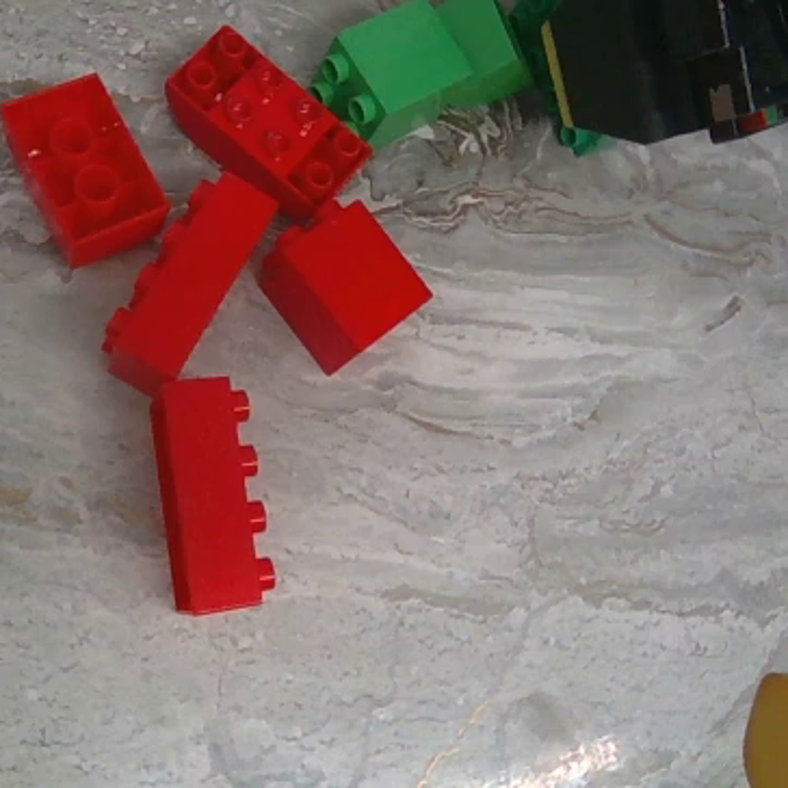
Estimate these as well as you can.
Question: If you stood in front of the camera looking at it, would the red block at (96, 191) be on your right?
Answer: yes

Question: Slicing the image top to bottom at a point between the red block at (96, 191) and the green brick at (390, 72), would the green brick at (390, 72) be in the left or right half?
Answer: right

